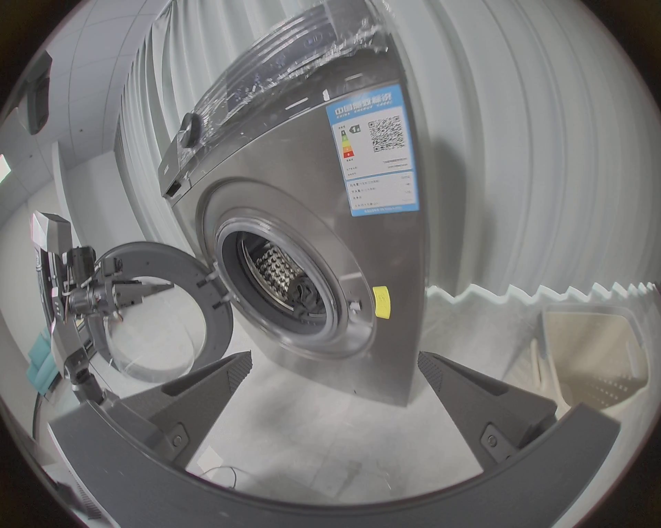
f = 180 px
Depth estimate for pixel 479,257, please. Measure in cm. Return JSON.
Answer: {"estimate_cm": 56.9}
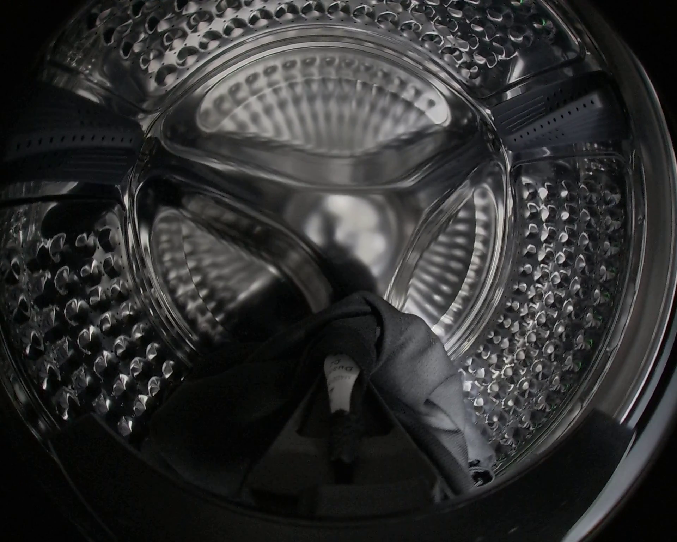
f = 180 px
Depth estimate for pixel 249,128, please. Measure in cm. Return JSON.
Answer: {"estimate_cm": 13.5}
